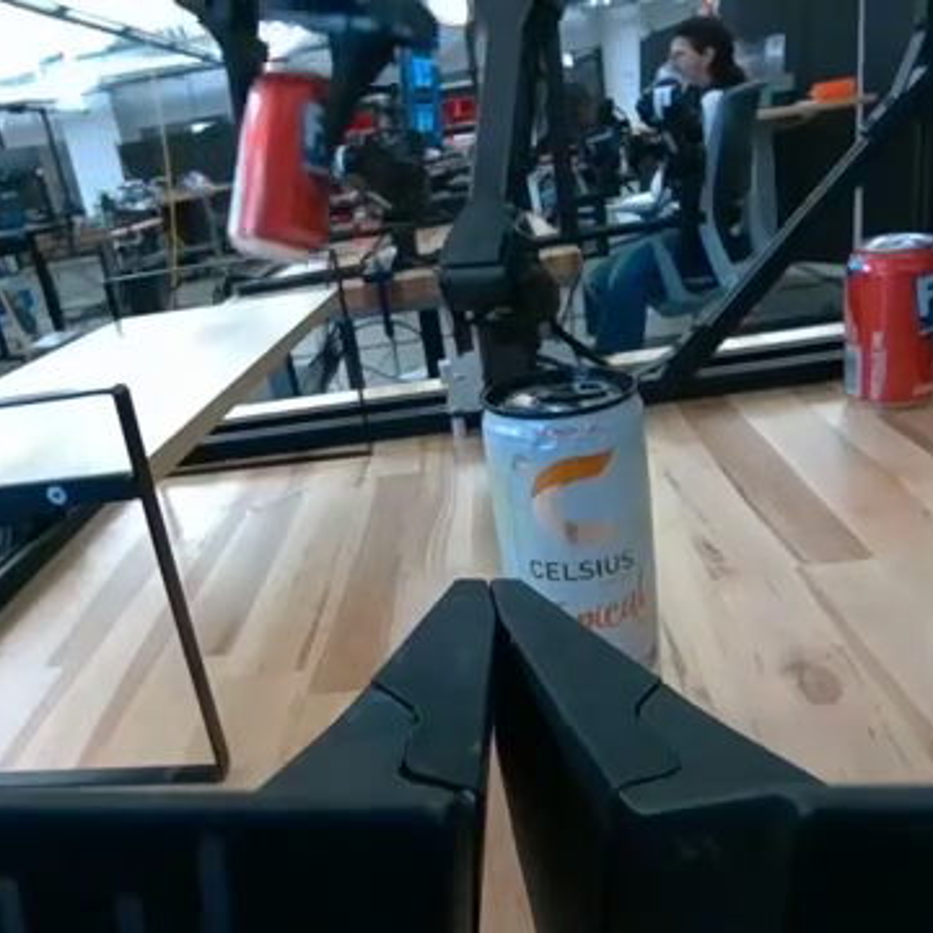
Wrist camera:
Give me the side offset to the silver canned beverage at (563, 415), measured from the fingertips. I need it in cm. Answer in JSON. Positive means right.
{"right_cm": 3.8}
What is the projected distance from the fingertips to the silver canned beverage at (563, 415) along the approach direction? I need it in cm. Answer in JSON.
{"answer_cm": 17.5}
